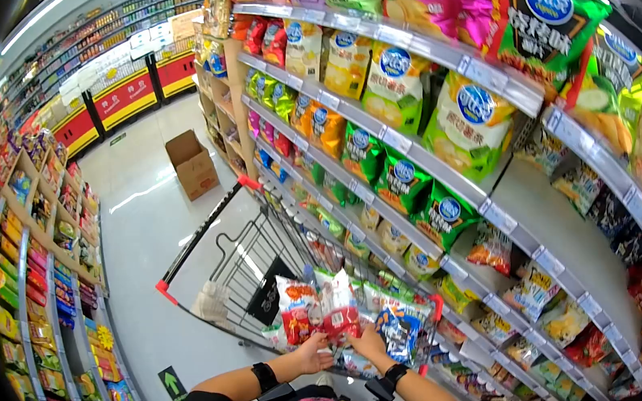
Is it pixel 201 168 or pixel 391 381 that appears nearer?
pixel 391 381

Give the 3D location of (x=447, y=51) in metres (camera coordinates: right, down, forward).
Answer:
(0.229, -0.279, 0.358)

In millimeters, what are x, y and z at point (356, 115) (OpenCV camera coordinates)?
(93, -229, 638)

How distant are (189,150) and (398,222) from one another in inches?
77.61

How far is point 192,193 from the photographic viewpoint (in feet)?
6.122

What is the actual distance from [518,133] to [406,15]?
54.8 cm

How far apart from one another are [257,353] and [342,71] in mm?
1460

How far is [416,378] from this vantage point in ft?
1.302

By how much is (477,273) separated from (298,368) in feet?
1.757

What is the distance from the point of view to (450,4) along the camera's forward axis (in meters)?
0.309

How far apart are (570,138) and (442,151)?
0.292 metres

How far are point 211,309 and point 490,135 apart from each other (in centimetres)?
79.5

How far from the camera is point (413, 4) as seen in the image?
0.335 m

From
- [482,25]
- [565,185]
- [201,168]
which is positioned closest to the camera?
[482,25]

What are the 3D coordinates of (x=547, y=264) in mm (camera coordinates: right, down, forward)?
(483, 141, 356)

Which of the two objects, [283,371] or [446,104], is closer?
[283,371]

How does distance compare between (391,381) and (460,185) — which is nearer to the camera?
(391,381)

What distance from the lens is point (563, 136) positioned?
0.246 meters

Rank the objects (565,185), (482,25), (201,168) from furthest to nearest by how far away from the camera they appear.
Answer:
(201,168) → (565,185) → (482,25)

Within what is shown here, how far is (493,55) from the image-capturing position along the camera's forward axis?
29.4 cm

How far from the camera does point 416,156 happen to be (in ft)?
1.807

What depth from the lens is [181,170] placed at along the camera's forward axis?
168.0cm

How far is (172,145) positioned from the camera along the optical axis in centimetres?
185.8
